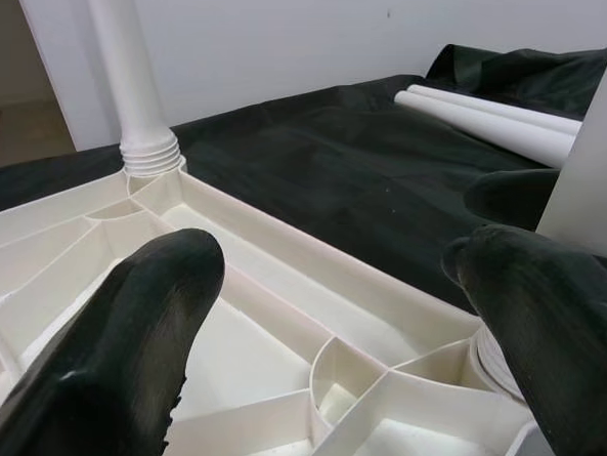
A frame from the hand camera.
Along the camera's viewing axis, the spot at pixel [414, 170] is forty-six centimetres out.
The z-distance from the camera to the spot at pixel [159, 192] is thirty-seven centimetres.
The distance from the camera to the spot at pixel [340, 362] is twenty-two centimetres.
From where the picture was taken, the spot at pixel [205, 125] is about sixty centimetres away.
